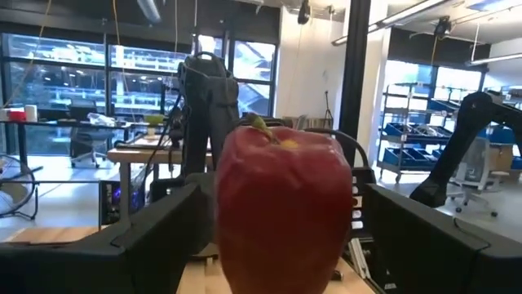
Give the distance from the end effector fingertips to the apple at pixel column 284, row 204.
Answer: 0.021 meters.
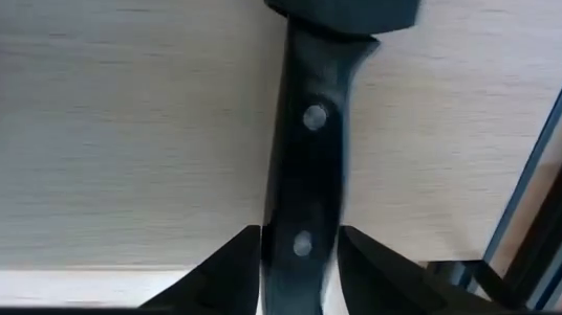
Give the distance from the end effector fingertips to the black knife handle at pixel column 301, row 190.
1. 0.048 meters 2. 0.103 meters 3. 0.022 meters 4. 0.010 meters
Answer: 3
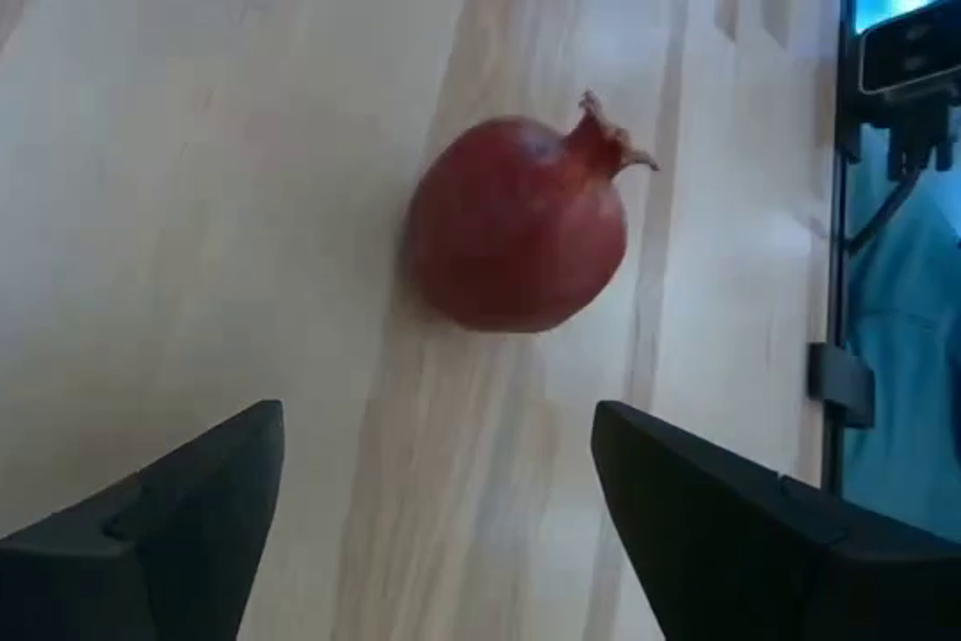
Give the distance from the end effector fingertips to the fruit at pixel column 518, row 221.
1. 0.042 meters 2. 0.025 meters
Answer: 1
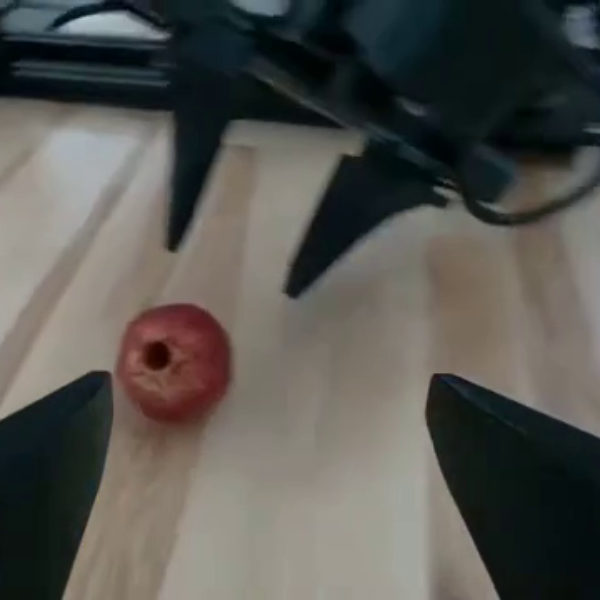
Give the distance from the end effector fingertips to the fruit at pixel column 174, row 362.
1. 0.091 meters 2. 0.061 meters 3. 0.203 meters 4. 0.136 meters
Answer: 1
